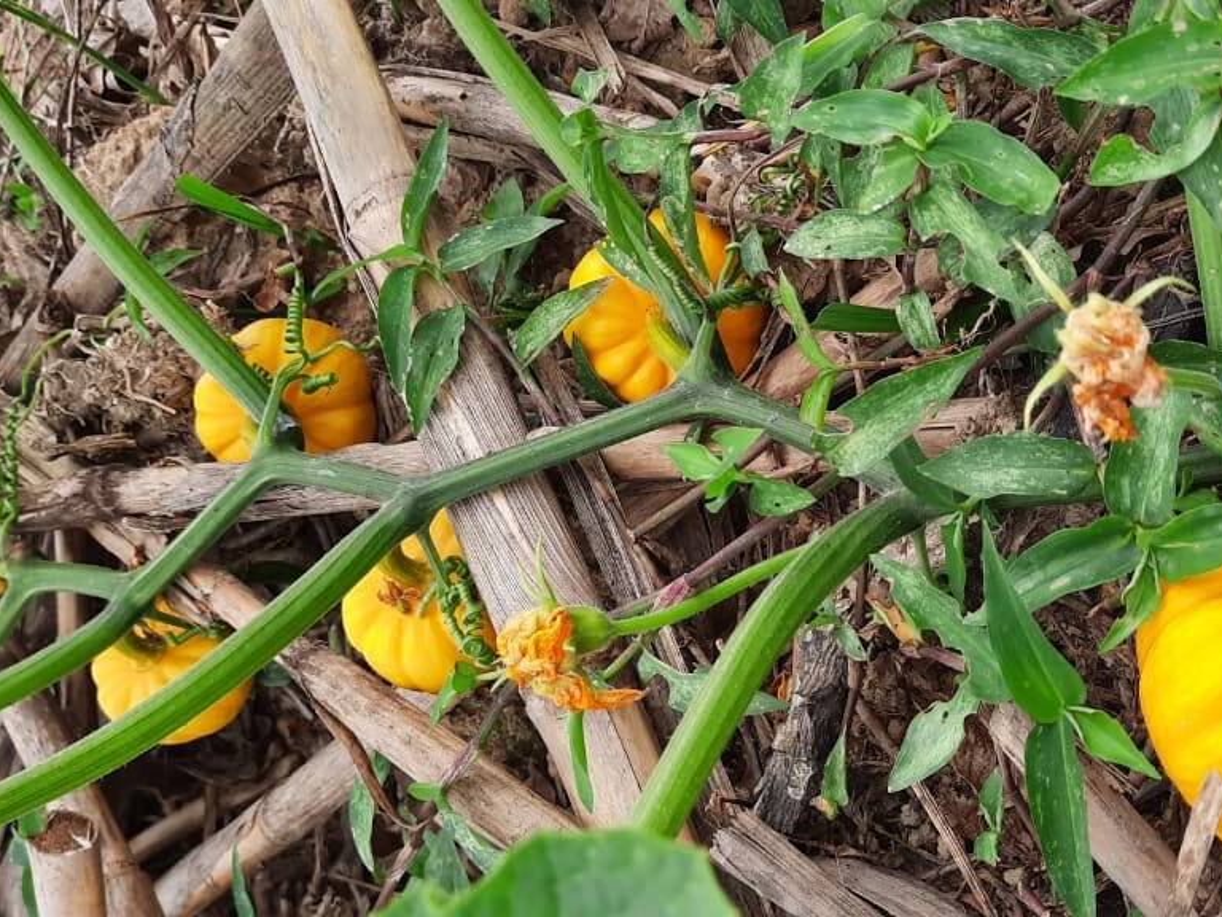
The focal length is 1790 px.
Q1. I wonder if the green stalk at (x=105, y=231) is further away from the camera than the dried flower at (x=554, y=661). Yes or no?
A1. Yes

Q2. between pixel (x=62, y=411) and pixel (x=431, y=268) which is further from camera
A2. pixel (x=62, y=411)

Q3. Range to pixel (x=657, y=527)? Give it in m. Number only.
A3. 0.656

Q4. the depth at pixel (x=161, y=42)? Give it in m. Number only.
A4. 0.797

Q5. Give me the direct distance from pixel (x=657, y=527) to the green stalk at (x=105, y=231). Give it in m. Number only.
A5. 0.220

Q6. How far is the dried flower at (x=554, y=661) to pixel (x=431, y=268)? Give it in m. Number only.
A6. 0.165

